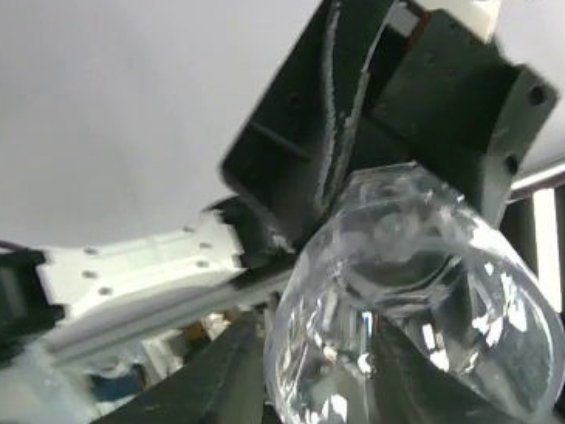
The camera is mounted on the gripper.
The picture puts the spot at (488, 180) at a depth of 21.4 cm.
The picture puts the spot at (513, 109) at a depth of 23.0 cm.
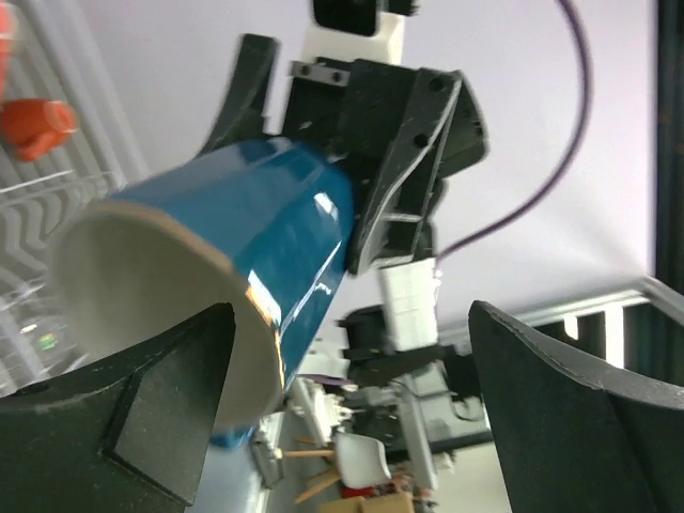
The picture puts the spot at (387, 378) at a depth of 55.6 cm.
The picture puts the spot at (368, 144) at a depth of 23.1 cm.
